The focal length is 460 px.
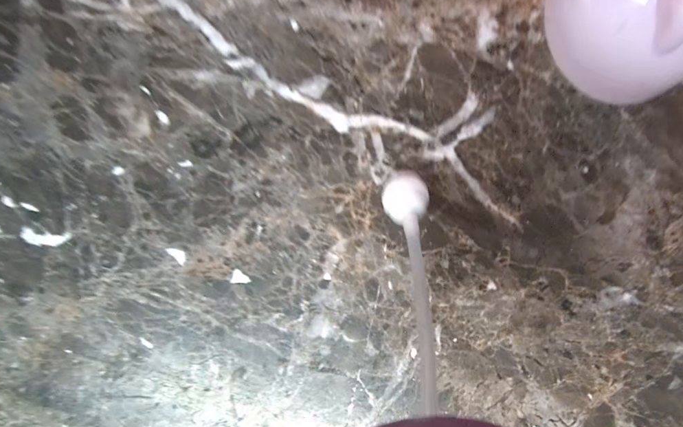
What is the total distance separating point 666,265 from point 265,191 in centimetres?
17.8

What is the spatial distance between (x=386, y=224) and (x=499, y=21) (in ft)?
0.303

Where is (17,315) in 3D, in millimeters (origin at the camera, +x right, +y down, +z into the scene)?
(-139, 44, 233)

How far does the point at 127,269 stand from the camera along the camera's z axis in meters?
0.223

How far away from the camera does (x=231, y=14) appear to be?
21.2 cm

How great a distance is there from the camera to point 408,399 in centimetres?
20.2

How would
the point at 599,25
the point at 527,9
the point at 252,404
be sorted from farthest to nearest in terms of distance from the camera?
the point at 252,404, the point at 527,9, the point at 599,25

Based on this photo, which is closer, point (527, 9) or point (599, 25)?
point (599, 25)

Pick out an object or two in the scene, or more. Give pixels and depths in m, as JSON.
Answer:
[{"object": "thin straw", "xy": [422, 324], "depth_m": 0.200}]

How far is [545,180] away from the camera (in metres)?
0.189

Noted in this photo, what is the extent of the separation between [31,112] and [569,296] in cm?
24.2

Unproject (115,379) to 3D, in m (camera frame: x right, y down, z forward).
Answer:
(-0.098, 0.071, 0.225)

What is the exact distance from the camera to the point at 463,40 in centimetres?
19.5

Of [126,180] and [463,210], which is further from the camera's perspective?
[126,180]

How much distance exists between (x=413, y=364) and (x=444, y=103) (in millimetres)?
108

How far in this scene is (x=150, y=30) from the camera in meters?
0.219

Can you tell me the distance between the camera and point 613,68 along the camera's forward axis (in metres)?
0.159

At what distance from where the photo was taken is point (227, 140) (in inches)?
8.42
